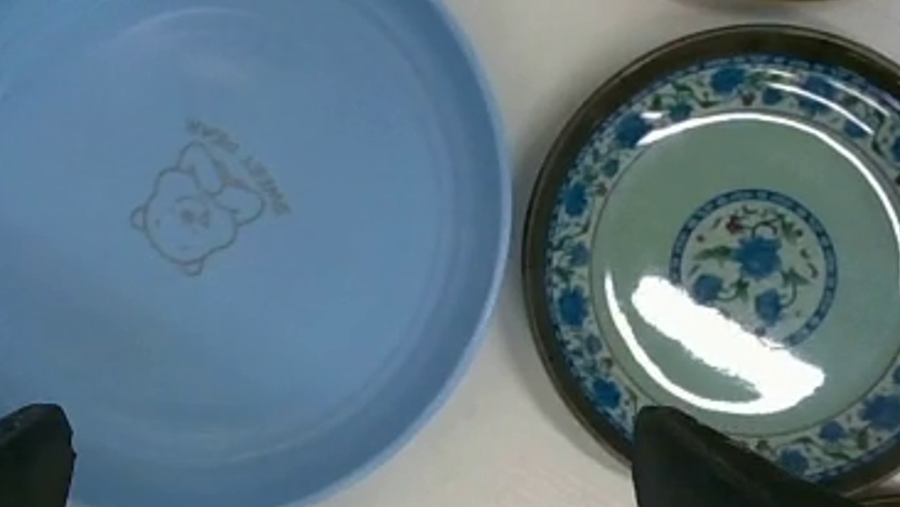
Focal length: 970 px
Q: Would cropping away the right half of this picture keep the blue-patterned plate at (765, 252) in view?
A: no
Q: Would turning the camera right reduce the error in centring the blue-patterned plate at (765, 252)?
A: yes
